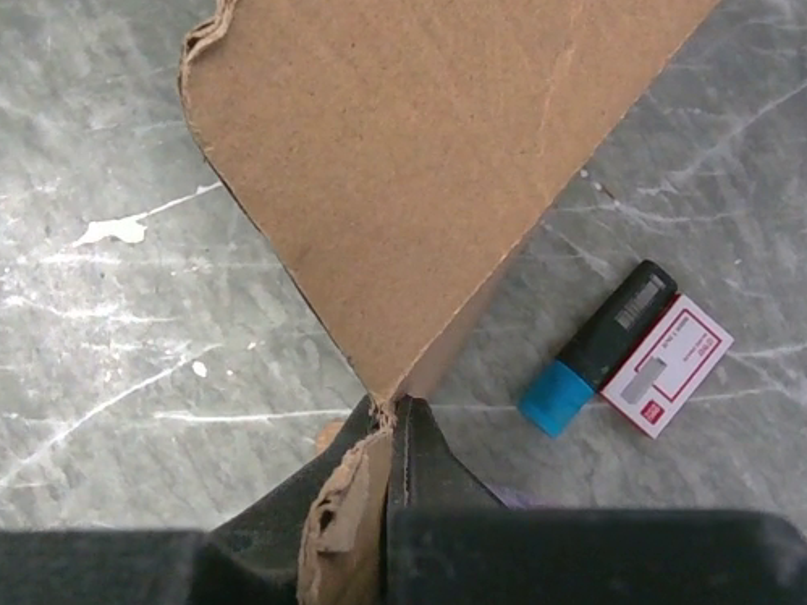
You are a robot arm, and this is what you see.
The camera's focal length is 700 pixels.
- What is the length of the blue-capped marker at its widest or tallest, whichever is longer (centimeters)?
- around 10.5 centimetres
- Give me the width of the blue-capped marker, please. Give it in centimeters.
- Somewhere near 2.6 centimetres.
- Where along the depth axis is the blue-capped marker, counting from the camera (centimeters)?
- Its depth is about 36.0 centimetres.
